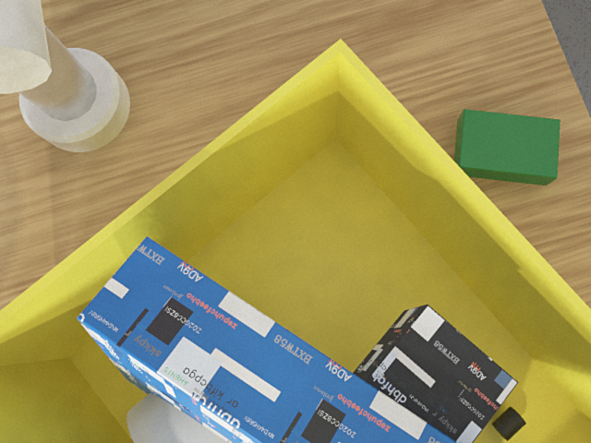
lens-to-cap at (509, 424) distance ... 45.5 centimeters
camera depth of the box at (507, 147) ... 48.6 centimeters
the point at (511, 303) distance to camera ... 42.0 centimeters
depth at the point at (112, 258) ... 37.7 centimeters
